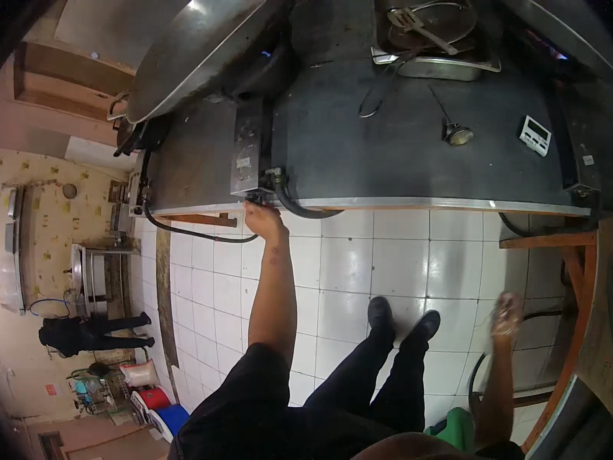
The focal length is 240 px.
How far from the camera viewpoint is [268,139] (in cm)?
55.7

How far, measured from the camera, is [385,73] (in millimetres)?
429

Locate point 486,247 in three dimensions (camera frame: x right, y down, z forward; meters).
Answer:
(0.902, 0.080, 0.922)

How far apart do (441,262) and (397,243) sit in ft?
0.84

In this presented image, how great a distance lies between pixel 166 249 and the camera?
2100 mm

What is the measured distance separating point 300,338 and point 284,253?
1077 millimetres

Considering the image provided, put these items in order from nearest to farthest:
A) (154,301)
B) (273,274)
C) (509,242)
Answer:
1. (273,274)
2. (509,242)
3. (154,301)

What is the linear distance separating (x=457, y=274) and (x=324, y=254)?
0.74 m

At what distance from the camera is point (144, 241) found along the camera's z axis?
2.32 meters

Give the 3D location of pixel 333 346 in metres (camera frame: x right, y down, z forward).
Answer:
(0.154, 0.684, 1.253)

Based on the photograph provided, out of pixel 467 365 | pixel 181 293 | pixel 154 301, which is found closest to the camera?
pixel 467 365

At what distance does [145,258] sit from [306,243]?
212.5cm

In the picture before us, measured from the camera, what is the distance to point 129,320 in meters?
2.49

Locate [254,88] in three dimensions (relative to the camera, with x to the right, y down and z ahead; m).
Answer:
(-0.139, -0.379, 0.536)

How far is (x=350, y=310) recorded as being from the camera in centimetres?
122.3

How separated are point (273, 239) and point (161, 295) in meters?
2.31

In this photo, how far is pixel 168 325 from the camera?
2083 mm

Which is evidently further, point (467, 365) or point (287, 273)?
point (467, 365)

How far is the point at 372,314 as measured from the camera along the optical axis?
3.778ft

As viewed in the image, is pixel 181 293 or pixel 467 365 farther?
pixel 181 293

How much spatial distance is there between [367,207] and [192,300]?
1898 mm

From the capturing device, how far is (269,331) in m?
0.37

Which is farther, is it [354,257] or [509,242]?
[354,257]
